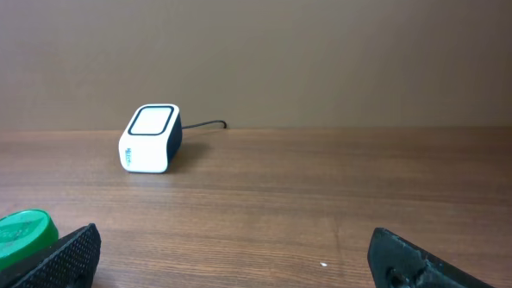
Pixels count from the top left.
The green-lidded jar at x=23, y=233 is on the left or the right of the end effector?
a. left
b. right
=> a.
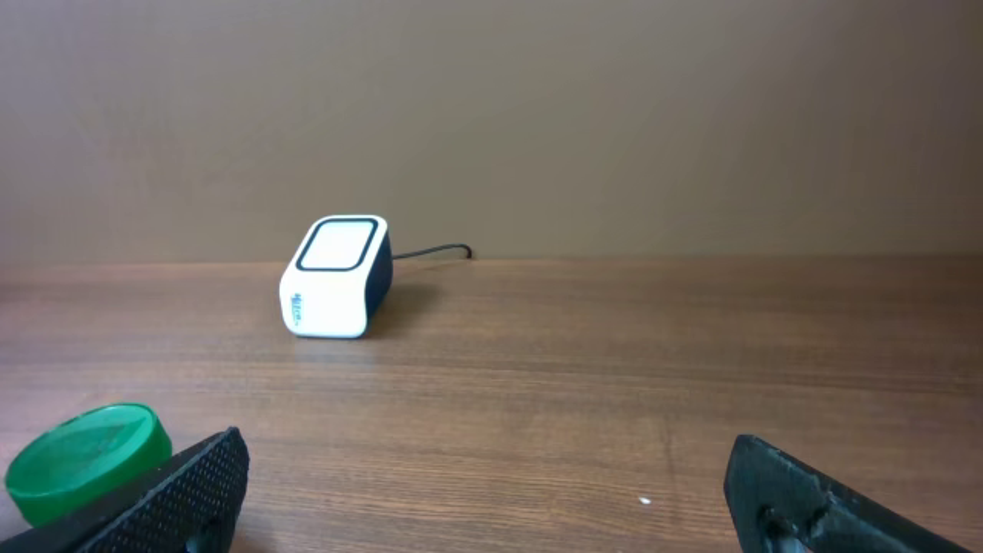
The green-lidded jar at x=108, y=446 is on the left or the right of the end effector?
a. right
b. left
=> b.
